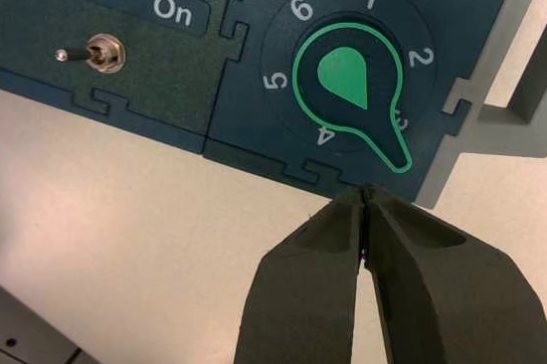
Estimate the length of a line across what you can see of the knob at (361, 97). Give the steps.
True size ≈ 3.9 cm
Edges: (298, 104), (400, 93)
Size in the image = sqrt((400 - 298)^2 + (104 - 93)^2) = 103 px
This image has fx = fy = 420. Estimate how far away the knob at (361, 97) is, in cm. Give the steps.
Distance from the camera = focal length * true size / size in the image = 420 * 3.9 / 103 = 15.9 cm
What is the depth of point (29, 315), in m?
0.347
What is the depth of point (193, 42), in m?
0.179
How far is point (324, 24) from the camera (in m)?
0.174
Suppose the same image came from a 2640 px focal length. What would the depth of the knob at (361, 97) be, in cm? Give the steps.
Distance from the camera = focal length * true size / size in the image = 2640 * 3.9 / 103 = 100.0 cm
